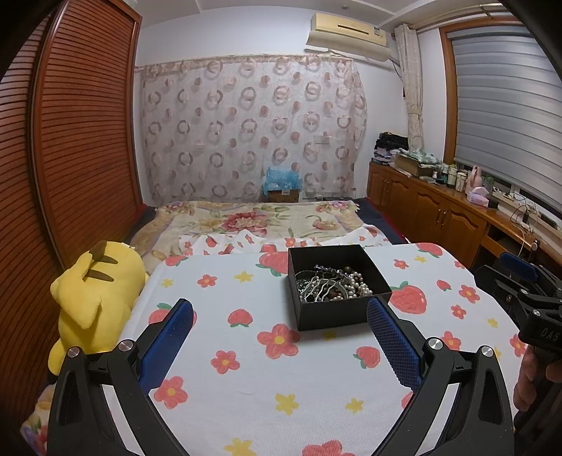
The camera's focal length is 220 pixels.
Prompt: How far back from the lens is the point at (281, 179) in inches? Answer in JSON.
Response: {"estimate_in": 82.5}

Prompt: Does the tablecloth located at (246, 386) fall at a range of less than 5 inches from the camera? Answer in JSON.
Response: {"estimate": false}

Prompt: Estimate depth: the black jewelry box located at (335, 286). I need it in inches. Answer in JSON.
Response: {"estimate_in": 12.8}

